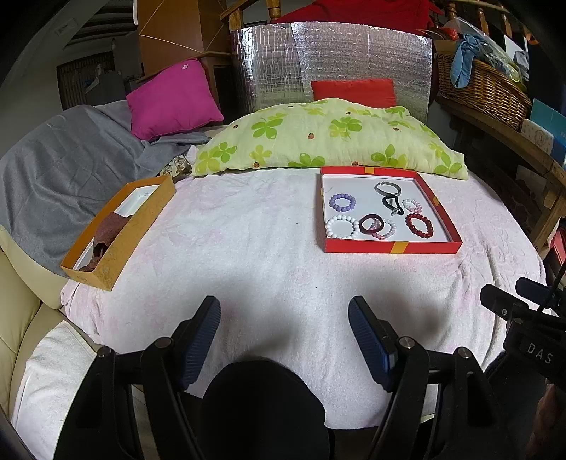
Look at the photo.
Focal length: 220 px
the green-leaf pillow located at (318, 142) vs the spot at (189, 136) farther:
The spot at (189, 136).
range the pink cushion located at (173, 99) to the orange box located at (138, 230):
591 millimetres.
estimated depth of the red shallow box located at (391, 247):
319 millimetres.
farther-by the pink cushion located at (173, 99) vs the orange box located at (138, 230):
219 millimetres.
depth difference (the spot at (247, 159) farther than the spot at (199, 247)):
187 millimetres.
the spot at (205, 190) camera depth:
548 millimetres.
